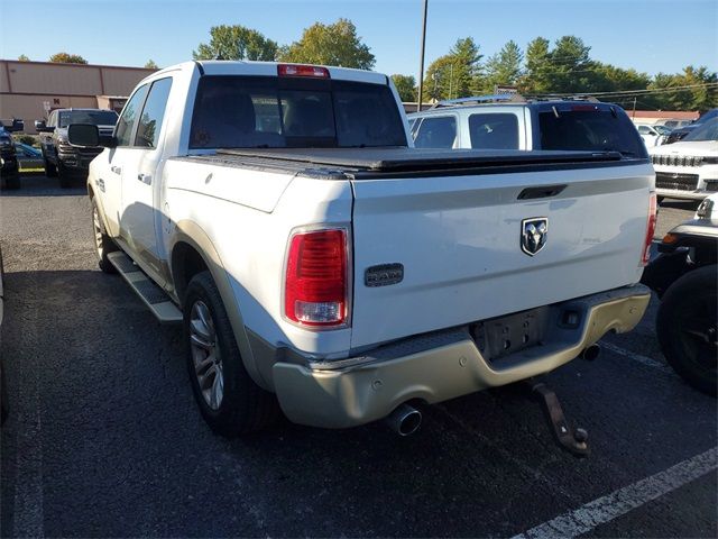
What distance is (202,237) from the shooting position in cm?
279

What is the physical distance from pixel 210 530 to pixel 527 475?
1.55m

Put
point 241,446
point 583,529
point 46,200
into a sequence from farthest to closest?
point 46,200 → point 241,446 → point 583,529

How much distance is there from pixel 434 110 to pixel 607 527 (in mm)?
6364

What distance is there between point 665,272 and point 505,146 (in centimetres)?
278

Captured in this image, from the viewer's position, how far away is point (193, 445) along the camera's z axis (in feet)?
9.73

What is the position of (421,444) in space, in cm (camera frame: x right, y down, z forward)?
(34, 96, 303)

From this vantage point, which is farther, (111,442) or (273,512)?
(111,442)

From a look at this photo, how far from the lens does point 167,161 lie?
3443 mm

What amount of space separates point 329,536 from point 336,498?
9.8 inches

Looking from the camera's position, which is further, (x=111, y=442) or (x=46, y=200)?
(x=46, y=200)

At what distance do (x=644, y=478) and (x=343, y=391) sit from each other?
1755 millimetres

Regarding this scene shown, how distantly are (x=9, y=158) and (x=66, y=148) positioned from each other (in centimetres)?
125

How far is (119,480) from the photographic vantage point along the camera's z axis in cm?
266

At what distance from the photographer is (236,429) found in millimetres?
2811

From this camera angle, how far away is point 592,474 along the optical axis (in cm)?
280

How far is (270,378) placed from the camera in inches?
92.6

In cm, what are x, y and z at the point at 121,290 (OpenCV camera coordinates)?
(-245, 21, 567)

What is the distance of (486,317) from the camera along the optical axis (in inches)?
99.3

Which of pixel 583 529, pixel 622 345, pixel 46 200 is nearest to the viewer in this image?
pixel 583 529

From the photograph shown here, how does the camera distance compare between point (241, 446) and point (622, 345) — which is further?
point (622, 345)

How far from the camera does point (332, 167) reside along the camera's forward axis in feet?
7.68

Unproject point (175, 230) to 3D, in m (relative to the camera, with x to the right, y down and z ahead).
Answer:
(-1.07, -0.23, 3.19)
